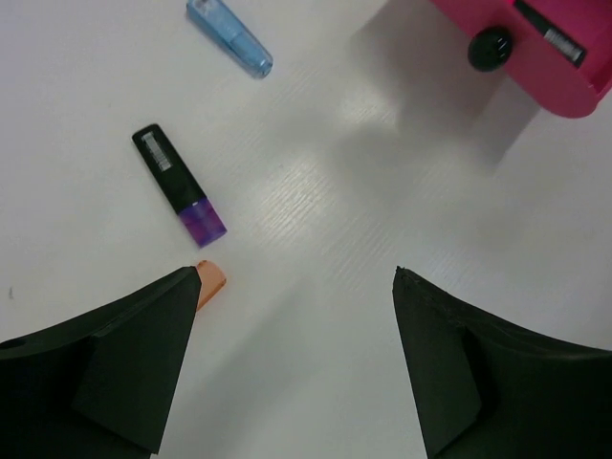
**For alignment with the pink highlighter near <551, 45>, what lateral step should the arm take?**
right: 178 millimeters

**On which side, left or right, of the fingers is the round black knob near <490, 52>?**
right

**Checking alignment with the purple highlighter near <187, 200>: does the arm go left or right?**
left

**After a 310 millimeters push forward along its pointing axis, is the end effector still shy of the purple highlighter near <187, 200>?**
no

